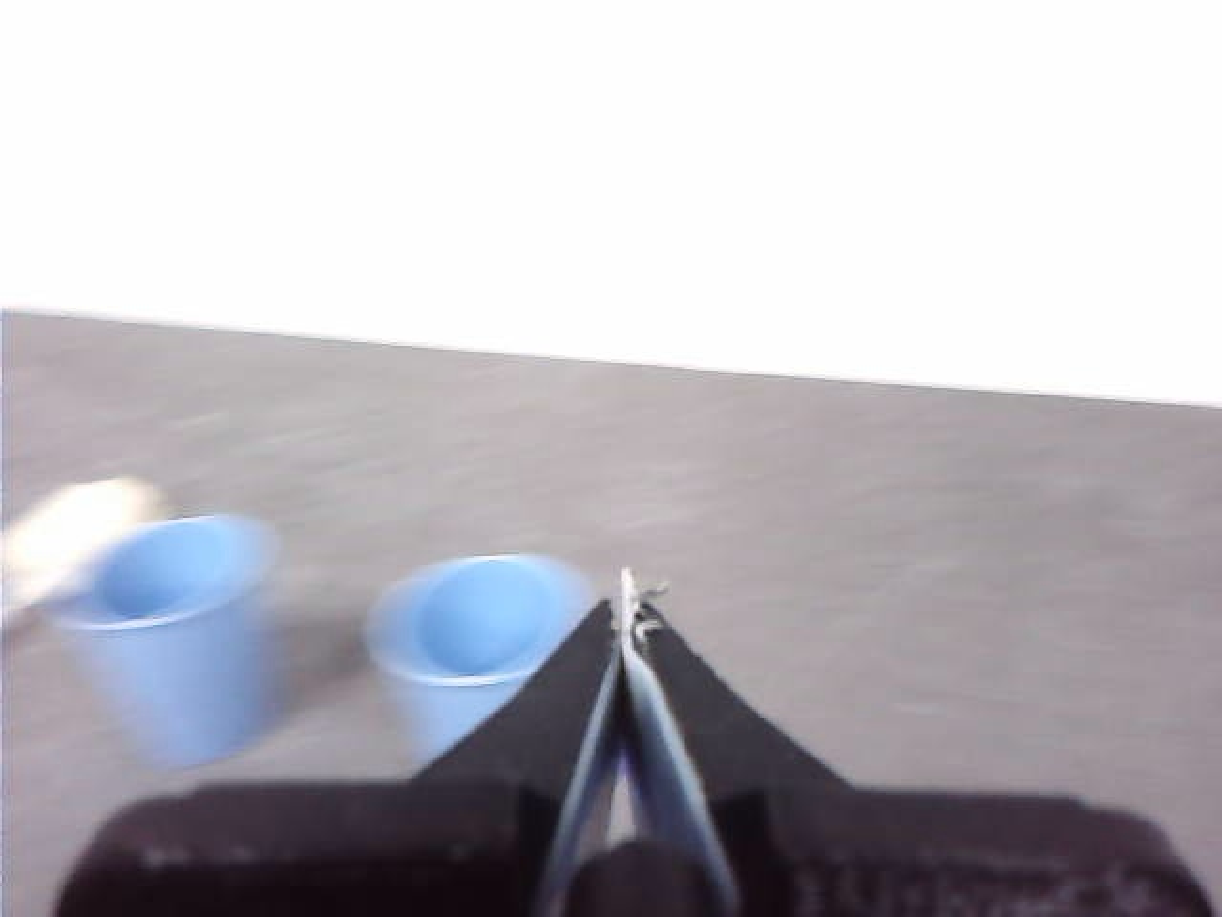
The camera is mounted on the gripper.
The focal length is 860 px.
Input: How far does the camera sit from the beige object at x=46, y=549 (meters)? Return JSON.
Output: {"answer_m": 0.540}
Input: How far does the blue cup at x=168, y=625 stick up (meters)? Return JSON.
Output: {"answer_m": 0.106}
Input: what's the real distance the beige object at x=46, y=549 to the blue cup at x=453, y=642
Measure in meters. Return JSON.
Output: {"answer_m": 0.316}
